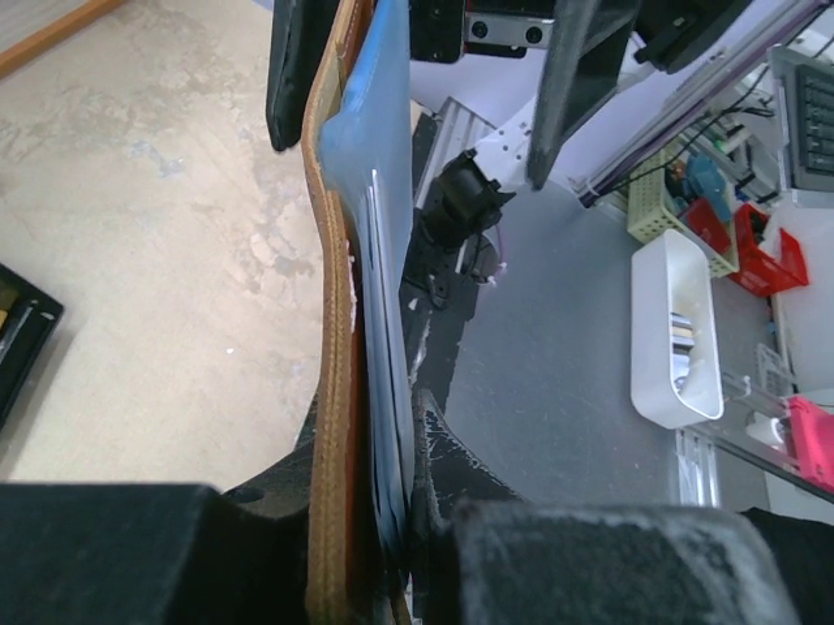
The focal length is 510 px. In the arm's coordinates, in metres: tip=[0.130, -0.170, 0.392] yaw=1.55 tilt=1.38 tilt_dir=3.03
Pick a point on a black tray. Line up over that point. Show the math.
Black tray: at (33, 313)
Where the gripper would land: (225, 540)
Gap right in the image ≈ -0.184 m
Gap up in the image ≈ 0.156 m
Image right, in the arm's axes = (cos(yaw), sin(yaw)) = (cos(1.55), sin(1.55)) = (0.021, 1.000)
Image up, in the arm's axes = (-sin(yaw), cos(yaw)) = (-1.000, 0.021)
Move = gap right × image right + gap up × image up = -0.184 × (0.021, 1.000) + 0.156 × (-1.000, 0.021) = (-0.160, -0.181) m
Goal = tip + move = (0.130, -0.170) + (-0.160, -0.181) = (-0.030, -0.351) m
Distance to move = √((-0.160)² + (-0.181)²) = 0.242 m
Lined up already (within 0.02 m)? 0.242 ≥ 0.02, so no
